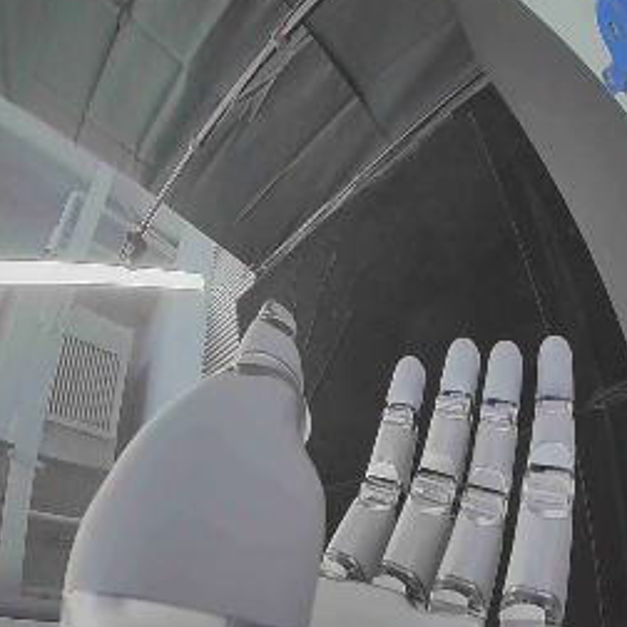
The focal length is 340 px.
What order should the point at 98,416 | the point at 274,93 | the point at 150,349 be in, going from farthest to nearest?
the point at 150,349, the point at 98,416, the point at 274,93

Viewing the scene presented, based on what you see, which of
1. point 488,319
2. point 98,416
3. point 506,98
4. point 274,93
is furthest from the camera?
point 98,416

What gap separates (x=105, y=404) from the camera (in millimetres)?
1759

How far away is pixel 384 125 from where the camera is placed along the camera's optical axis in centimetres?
112.1

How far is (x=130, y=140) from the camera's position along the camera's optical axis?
112.8 cm

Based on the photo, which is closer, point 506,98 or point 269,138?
point 506,98

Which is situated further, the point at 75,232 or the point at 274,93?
the point at 75,232

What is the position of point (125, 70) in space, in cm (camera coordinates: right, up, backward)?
(-60.9, 67.4, -94.7)

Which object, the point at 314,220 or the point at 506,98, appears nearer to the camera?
the point at 506,98

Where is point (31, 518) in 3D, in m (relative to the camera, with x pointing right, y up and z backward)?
(-1.465, -0.787, -1.228)

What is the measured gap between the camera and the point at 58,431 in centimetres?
148.7

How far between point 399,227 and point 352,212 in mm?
182

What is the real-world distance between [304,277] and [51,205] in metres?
2.41

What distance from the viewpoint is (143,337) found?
220.6 centimetres

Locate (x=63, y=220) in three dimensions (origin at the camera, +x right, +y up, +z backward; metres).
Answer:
(-1.952, 0.665, -2.238)

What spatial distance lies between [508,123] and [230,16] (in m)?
0.83

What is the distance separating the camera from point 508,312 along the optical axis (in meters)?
0.73

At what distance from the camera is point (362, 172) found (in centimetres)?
123.1

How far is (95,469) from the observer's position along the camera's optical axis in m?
1.59

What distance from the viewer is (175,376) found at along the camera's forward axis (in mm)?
1896

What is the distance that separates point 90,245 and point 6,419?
1.29m

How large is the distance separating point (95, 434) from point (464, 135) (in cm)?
206.9

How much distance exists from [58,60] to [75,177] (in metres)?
1.88
